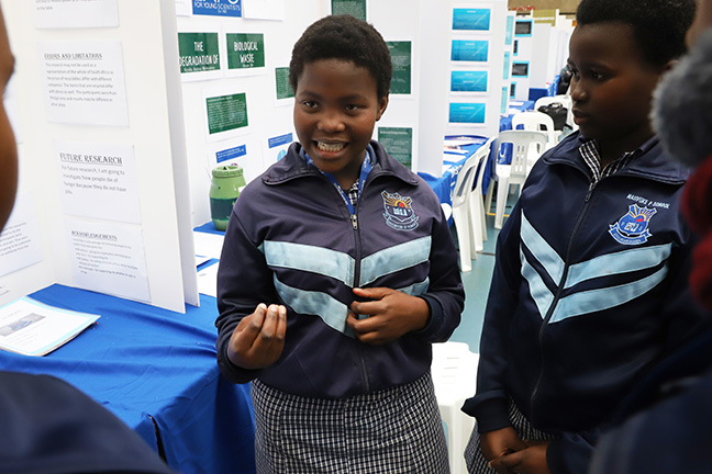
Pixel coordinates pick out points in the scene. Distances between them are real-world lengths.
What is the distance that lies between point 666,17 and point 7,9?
1.58 metres

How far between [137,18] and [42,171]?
1.91ft

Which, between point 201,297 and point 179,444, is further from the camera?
point 201,297

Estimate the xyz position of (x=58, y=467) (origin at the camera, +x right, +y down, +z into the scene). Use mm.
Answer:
(-168, 131, 303)

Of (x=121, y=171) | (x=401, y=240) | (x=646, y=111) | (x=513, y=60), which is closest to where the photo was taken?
(x=646, y=111)

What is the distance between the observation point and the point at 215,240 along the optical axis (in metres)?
2.11

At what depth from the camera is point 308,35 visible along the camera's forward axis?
46.1 inches

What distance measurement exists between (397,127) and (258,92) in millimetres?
795

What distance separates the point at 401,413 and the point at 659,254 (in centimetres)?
59

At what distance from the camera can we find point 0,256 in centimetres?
154

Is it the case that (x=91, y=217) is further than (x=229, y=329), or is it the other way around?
(x=91, y=217)

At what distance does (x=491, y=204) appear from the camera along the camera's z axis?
5.97 m

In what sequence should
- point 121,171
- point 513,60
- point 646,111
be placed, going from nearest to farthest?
1. point 646,111
2. point 121,171
3. point 513,60

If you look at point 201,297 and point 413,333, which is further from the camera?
point 201,297

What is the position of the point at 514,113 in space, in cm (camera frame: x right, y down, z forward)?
(192, -149, 657)

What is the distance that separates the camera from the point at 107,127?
1452mm

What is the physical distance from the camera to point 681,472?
0.24 m

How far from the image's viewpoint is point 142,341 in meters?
1.38

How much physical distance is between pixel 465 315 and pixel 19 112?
8.36 ft

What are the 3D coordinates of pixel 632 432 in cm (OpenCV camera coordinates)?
(14, 10, 28)

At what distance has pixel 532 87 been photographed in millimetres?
8856

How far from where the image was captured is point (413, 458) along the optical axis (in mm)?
1152

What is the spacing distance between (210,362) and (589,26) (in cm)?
109
